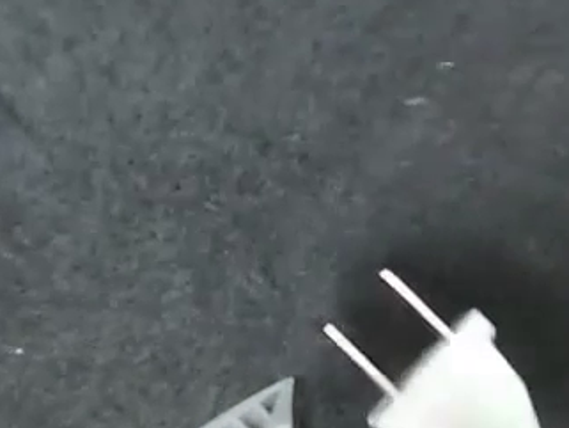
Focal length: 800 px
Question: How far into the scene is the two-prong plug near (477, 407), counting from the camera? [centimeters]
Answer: Approximately 12.2 cm

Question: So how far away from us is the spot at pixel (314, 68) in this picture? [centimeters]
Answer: Approximately 12.6 cm

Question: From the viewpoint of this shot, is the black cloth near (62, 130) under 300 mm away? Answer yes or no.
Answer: Yes

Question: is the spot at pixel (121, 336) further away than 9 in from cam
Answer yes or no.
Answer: No

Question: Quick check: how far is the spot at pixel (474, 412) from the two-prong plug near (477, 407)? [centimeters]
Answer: Approximately 0.1 cm

